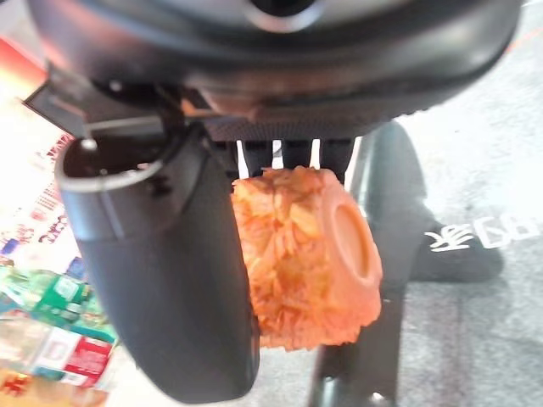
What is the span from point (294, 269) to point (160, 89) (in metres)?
0.067

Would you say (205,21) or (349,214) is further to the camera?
(349,214)

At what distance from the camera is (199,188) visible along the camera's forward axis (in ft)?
0.161

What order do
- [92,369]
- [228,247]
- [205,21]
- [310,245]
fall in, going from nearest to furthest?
[205,21]
[228,247]
[310,245]
[92,369]

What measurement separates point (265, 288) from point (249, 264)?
1.1 cm

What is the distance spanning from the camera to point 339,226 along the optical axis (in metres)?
0.102

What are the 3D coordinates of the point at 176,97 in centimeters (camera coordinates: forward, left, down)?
(4.8, 1.8, -2.2)

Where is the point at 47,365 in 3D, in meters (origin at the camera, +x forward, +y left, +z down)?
(0.319, 0.285, 0.197)

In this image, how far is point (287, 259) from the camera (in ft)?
0.295

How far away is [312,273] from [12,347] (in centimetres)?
42.3

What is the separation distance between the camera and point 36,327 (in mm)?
329

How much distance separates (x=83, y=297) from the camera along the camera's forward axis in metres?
0.383

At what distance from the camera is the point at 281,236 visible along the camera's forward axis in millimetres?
91

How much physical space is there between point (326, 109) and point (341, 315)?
0.073m

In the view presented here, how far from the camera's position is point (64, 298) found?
1.208 feet

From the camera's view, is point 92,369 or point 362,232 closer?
point 362,232

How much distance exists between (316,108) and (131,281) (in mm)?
50

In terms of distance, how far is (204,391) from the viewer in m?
0.073

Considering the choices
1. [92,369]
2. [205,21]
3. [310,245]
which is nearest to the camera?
[205,21]

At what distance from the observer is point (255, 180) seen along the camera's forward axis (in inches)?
4.11

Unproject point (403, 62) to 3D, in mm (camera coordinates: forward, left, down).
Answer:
(45, -23, -27)

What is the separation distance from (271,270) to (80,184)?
64 mm
